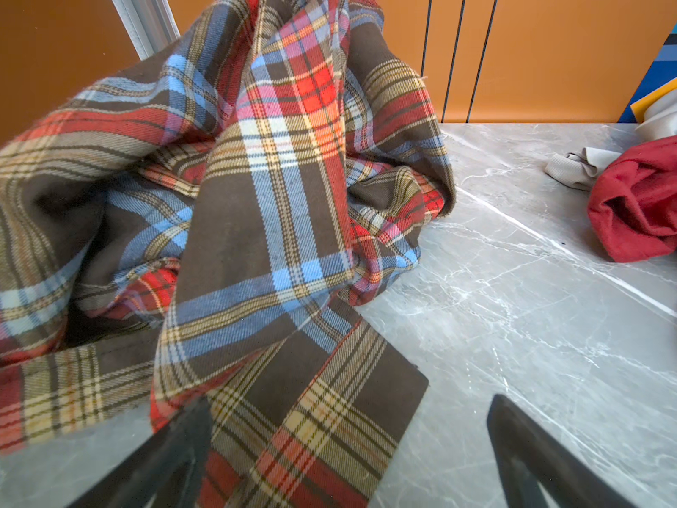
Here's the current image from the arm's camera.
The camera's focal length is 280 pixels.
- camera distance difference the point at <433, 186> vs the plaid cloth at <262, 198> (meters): 0.094
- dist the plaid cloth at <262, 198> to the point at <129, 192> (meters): 0.089
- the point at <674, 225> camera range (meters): 0.185
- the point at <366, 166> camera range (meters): 0.228
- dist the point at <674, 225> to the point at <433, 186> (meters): 0.165
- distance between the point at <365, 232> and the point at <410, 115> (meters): 0.079
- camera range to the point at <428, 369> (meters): 0.173
